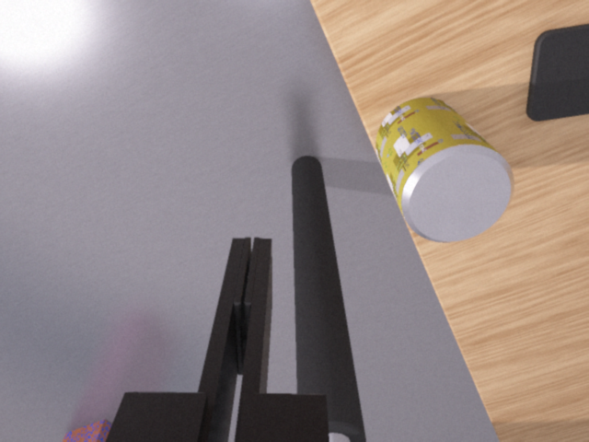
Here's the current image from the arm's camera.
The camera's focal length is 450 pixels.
Prompt: So which is further, the can seen at column 443, row 171 or pixel column 38, row 3?
Response: Pixel column 38, row 3.

Prompt: Is the gap between the camera and pixel column 404, row 84 smaller than 30 centimeters?
Response: No.

Prompt: Along the viewing direction, how far away is pixel column 350, row 180? I need it in cm.
Response: 132.6 centimeters.

Prompt: Which has more distance from the camera: pixel column 417, row 335 or pixel column 516, row 401?
Response: Pixel column 417, row 335.

